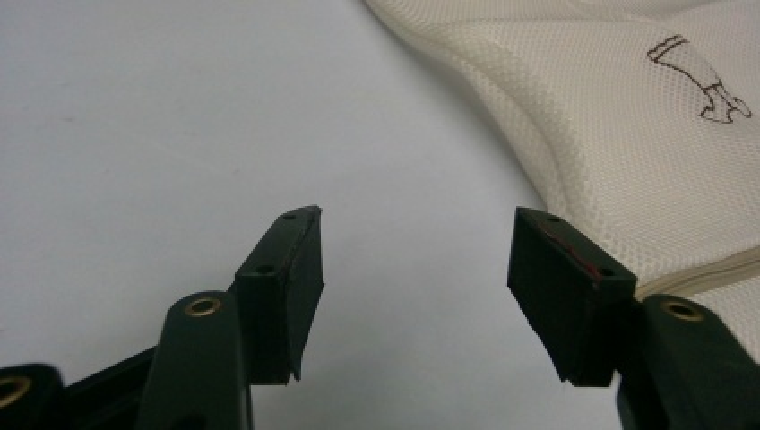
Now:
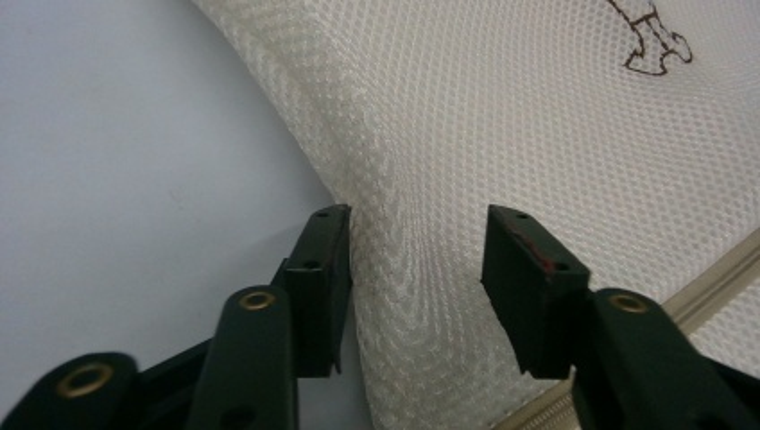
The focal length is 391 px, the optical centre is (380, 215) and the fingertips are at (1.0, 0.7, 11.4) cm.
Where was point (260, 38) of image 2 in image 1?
[479, 67]
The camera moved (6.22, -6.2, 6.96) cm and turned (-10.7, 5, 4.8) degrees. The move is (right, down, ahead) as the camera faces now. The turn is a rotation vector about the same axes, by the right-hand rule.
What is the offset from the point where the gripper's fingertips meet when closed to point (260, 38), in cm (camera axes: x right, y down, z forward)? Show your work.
Same point in image 1: (479, 67)
Lens distortion: small
Without the rotation = (479, 67) rotated by (10.7, -5, -4.8) degrees = (434, -28)
Shift in x = 434 − 260 = 174 px
Pixels from centre = 434 − 380 = 54 px
Depth = (focal length × move right − pixels from centre × move ahead) ÷ shift = (391 × 6.22 − 54 × 6.96) ÷ 174 = (2432.02 − 375.84) ÷ 174 = 2056.18 ÷ 174 = 11.8 cm
Right of the camera = (x − centre x) × depth ÷ focal length = (260 − 380) × 11.8 ÷ 391 = -3.6 cm
Down from the camera = (y − centre y) × depth ÷ focal length = (38 − 215) × 11.8 ÷ 391 = -5.3 cm
From the fingertips = (right, down, depth) − fingertips = (-3.6, -5.3, 11.8) − (1.0, 0.7, 11.4) = (-4.6, -6.0, 0.4) cm
Between the fingers? no
